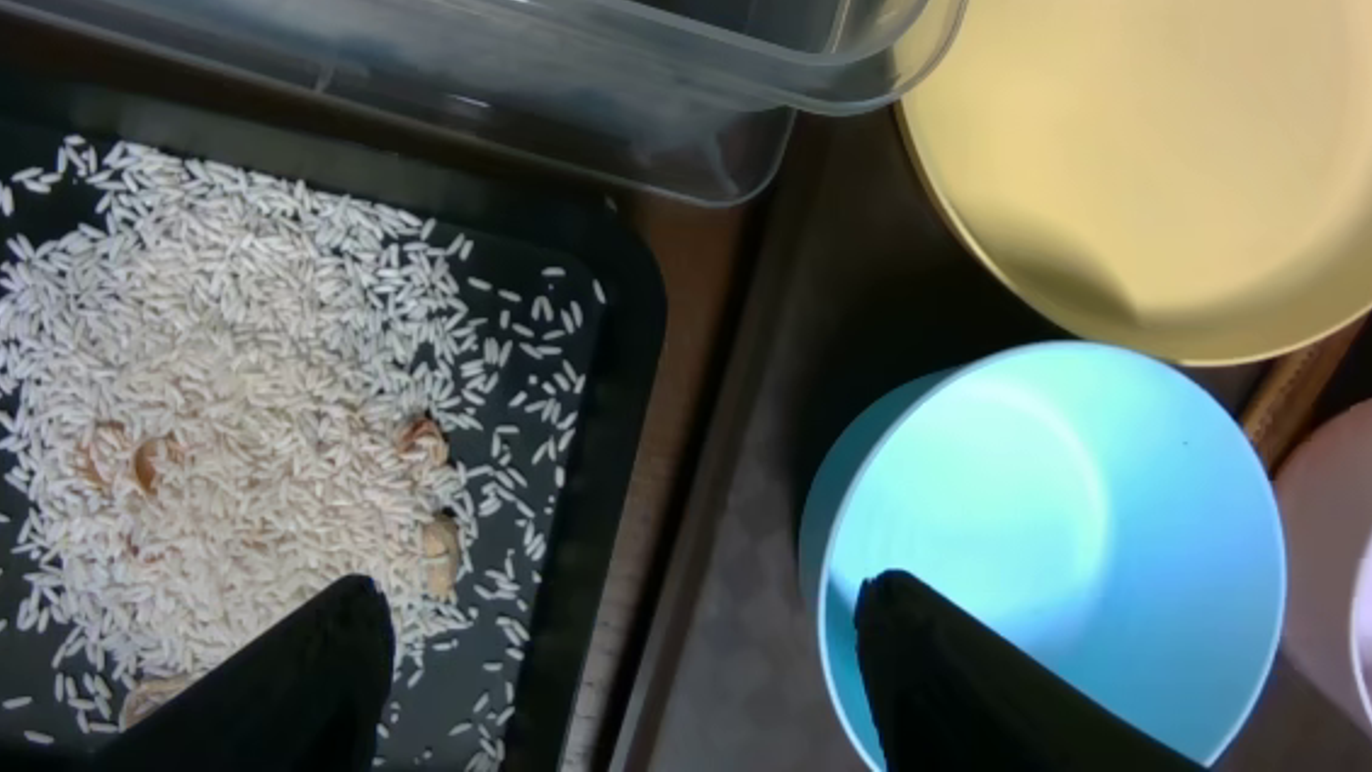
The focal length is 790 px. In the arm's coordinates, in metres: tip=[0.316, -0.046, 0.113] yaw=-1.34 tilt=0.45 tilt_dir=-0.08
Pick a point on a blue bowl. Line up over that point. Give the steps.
Blue bowl: at (1050, 554)
Spot straight below the gripper: (549, 450)
Offset right in the image ≈ 0.146 m
Offset up in the image ≈ -0.033 m
Image right, in the arm's axes = (cos(yaw), sin(yaw)) = (cos(-1.34), sin(-1.34)) = (0.229, -0.973)
Image up, in the arm's axes = (-sin(yaw), cos(yaw)) = (0.973, 0.229)
Move = offset right · image right + offset up · image up = 0.146 · (0.229, -0.973) + (-0.033) · (0.973, 0.229) = (0.001, -0.150) m
New position = tip + move = (0.316, -0.046) + (0.001, -0.150) = (0.317, -0.196) m
Length of the move = √(0.001² + (-0.150)²) = 0.150 m
Lined up before the move (within 0.02 m)? 0.150 ≥ 0.02, so no
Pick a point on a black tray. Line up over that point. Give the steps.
Black tray: at (540, 503)
Spot straight below the gripper: (549, 450)
Offset right in the image ≈ -0.002 m
Offset up in the image ≈ -0.015 m
Image right, in the arm's axes = (cos(yaw), sin(yaw)) = (cos(-1.34), sin(-1.34)) = (0.229, -0.973)
Image up, in the arm's axes = (-sin(yaw), cos(yaw)) = (0.973, 0.229)
Move = offset right · image right + offset up · image up = -0.002 · (0.229, -0.973) + (-0.015) · (0.973, 0.229) = (-0.015, -0.001) m
New position = tip + move = (0.316, -0.046) + (-0.015, -0.001) = (0.301, -0.047) m
Length of the move = √((-0.015)² + (-0.001)²) = 0.015 m
Lined up before the move (within 0.02 m)? 0.015 < 0.02, so yes
